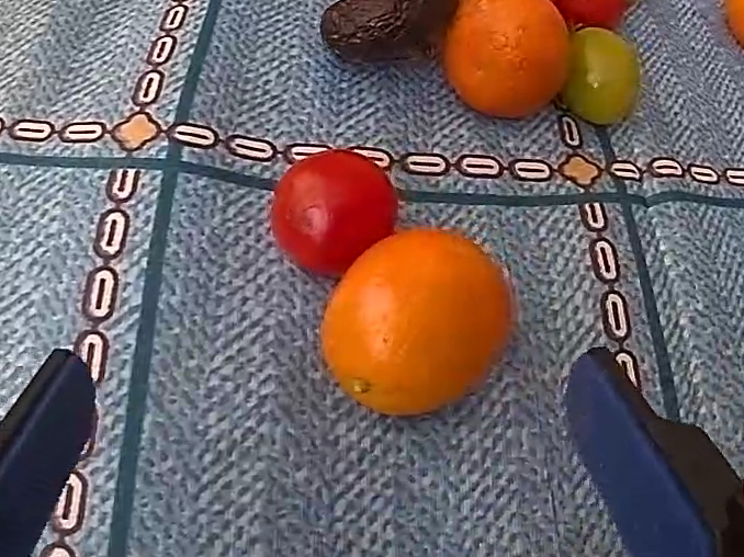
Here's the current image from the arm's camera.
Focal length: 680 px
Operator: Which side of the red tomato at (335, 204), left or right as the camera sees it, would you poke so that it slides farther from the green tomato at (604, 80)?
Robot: Right.
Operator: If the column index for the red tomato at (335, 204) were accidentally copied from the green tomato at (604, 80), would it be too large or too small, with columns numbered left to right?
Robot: Too large.
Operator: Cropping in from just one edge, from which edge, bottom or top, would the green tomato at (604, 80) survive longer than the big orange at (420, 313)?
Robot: Bottom.
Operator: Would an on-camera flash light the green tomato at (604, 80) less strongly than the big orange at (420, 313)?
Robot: Yes.
